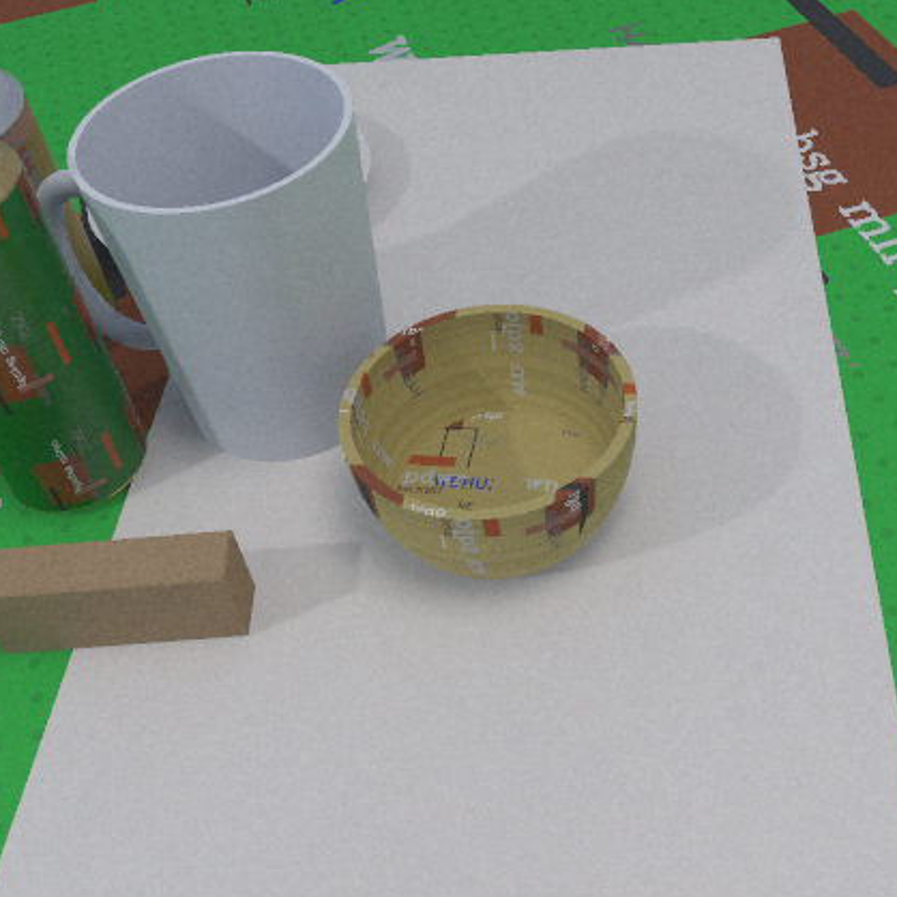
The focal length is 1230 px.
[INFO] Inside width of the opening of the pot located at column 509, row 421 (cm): 9
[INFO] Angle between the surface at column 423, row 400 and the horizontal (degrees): 73
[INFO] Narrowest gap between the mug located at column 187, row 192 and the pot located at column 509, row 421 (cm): 1
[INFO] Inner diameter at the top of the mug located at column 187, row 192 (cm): 9
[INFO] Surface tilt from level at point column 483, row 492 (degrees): 0
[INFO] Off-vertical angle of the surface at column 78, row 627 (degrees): 0
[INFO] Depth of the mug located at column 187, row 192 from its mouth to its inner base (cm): 12
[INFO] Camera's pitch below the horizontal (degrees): 47
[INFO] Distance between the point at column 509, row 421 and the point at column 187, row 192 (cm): 15
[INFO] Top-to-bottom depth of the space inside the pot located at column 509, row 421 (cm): 4
